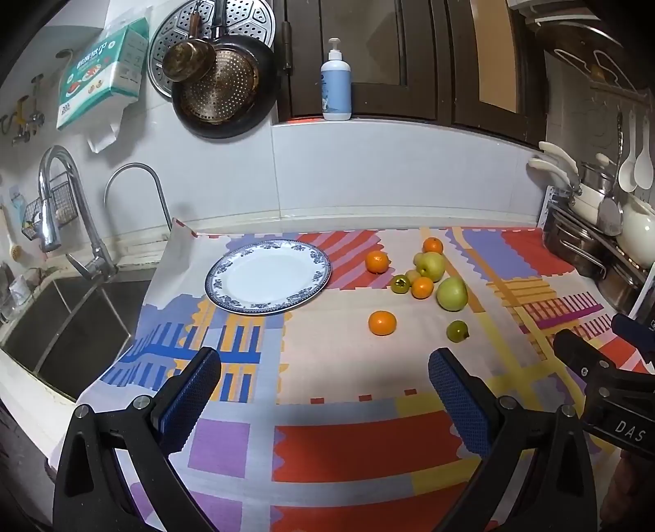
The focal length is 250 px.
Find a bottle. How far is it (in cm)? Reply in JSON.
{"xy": [335, 71], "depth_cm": 35.7}
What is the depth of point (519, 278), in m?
0.389
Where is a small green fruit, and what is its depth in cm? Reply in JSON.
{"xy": [401, 285], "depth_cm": 36.5}
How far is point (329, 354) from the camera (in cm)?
29.0
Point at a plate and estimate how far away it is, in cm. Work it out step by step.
Position in the image: (262, 278)
Edges: (205, 290), (330, 263)
Apparent span = sqrt((330 - 205)**2 + (290 - 263)**2) = 128 px
Physical span ~ 21.5 cm
Distance from the camera = focal length * physical span / apparent span = 250 * 21.5 / 128 = 42.0 cm
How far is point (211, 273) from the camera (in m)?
0.421
